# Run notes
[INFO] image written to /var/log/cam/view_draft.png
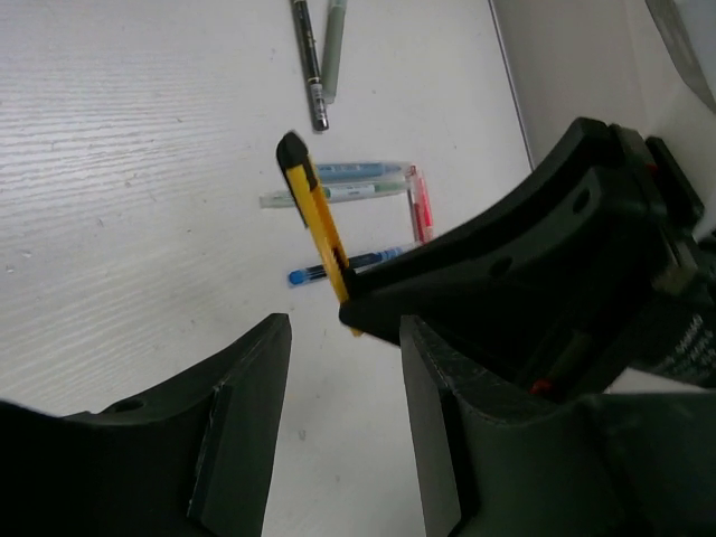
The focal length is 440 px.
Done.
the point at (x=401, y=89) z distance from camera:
0.399 m
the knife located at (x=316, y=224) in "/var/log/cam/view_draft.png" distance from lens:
0.179 m
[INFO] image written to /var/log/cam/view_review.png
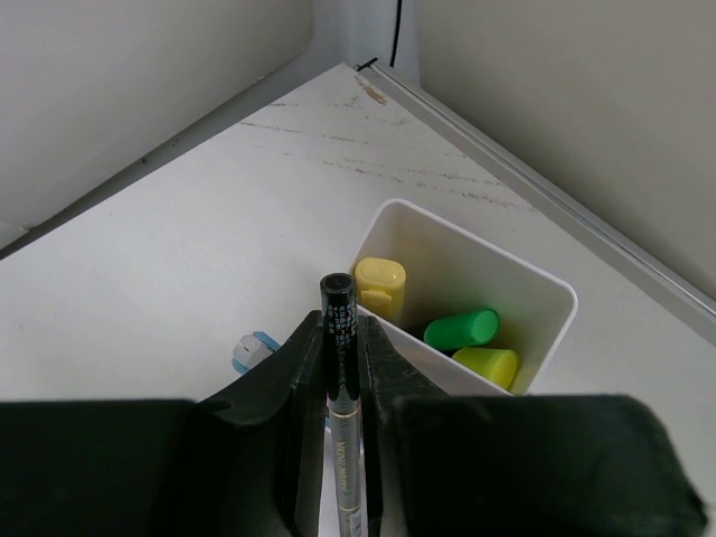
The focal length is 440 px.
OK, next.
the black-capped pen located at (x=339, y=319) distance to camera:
0.123 m
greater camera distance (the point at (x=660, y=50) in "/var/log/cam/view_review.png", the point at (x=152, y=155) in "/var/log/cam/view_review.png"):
the point at (x=152, y=155) in "/var/log/cam/view_review.png"
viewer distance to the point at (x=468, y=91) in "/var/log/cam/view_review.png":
0.438 m
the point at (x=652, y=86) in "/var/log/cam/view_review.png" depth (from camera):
0.289 m
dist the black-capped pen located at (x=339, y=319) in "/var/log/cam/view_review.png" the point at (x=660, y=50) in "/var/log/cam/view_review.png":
0.290 m
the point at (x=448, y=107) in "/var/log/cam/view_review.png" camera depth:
0.477 m
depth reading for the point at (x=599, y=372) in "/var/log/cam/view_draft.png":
0.150 m
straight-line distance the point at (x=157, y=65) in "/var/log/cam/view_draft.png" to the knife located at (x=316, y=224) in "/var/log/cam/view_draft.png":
0.150 m
